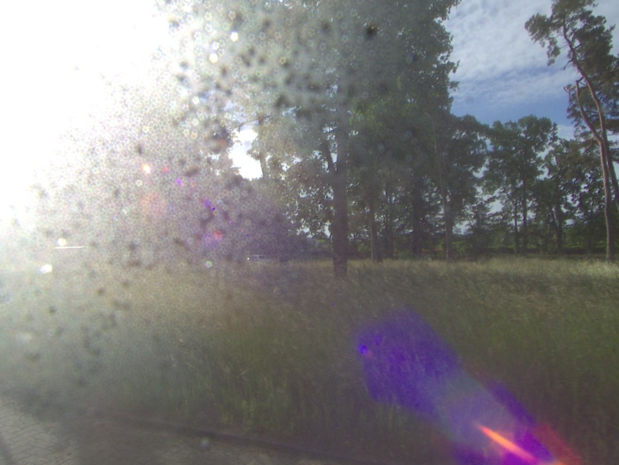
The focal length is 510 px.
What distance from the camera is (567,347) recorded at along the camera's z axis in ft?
13.3

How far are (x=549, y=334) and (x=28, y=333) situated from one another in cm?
573

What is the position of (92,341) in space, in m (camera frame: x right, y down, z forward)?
(-2.21, 1.06, 5.00)

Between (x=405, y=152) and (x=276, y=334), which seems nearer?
(x=276, y=334)

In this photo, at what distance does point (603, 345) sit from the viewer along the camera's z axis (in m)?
3.97

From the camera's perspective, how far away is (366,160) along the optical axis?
2000 centimetres

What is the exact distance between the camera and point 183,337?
480 centimetres

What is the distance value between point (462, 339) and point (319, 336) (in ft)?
3.97

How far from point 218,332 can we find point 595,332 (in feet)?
10.6

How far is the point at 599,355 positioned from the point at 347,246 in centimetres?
1570

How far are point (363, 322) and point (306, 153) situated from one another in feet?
50.5

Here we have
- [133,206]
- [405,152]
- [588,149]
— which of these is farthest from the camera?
[588,149]

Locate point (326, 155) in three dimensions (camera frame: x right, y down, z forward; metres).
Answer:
(0.67, -3.13, 21.71)

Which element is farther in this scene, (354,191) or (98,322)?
(354,191)

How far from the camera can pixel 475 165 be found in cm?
4591

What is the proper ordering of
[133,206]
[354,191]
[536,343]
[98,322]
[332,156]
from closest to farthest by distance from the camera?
[536,343]
[98,322]
[332,156]
[354,191]
[133,206]

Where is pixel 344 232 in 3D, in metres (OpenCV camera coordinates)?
(1.32, 0.00, 19.67)

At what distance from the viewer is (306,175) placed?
1958 cm

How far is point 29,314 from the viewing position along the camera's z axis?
6.35 m

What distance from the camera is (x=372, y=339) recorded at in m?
4.56

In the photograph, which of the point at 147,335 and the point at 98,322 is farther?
the point at 98,322

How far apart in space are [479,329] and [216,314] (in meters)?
2.62

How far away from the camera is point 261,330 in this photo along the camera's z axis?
4.83 metres
